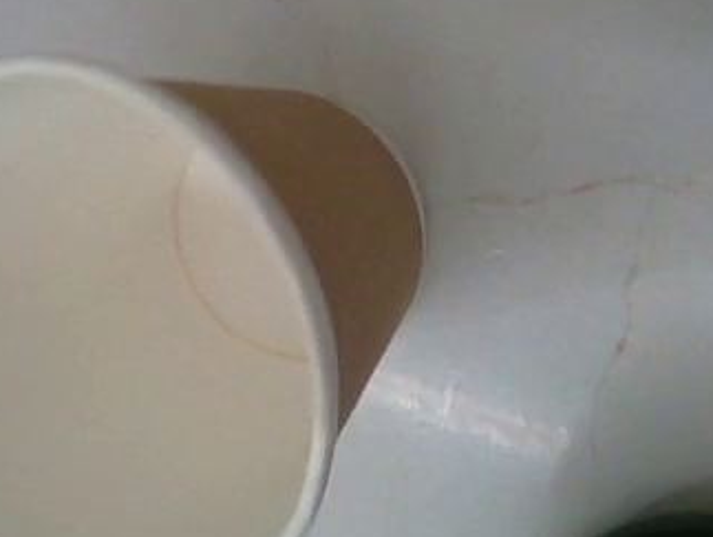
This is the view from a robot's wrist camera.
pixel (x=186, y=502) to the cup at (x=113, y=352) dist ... 1.7 in
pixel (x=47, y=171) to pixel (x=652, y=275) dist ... 4.8 in
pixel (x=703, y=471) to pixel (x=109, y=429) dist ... 4.9 in
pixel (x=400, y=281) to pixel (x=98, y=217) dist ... 2.7 in
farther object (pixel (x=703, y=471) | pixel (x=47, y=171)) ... Pixel (x=703, y=471)
